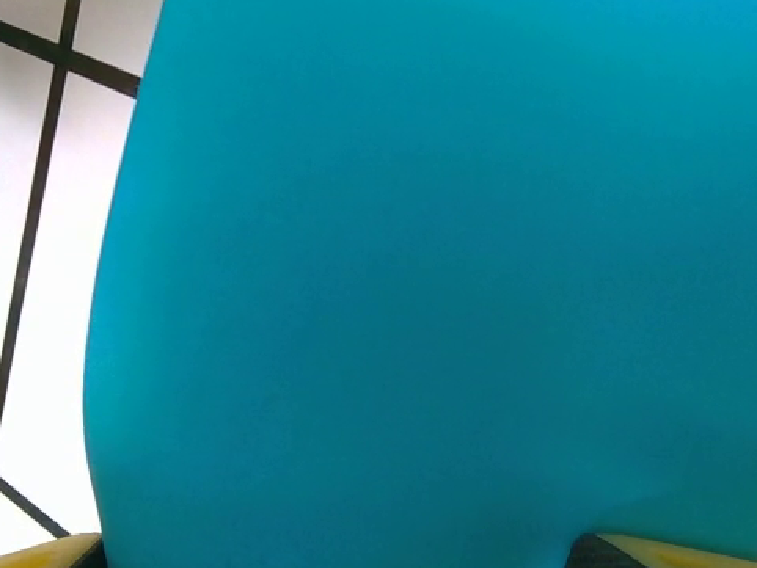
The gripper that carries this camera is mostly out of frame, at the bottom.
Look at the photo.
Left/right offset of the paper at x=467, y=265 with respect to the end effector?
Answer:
About 1.6 cm right, I think.
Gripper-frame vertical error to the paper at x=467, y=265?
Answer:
Estimate: 4.2 cm up.
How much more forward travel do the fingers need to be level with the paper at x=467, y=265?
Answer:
Approximately 1.6 cm.
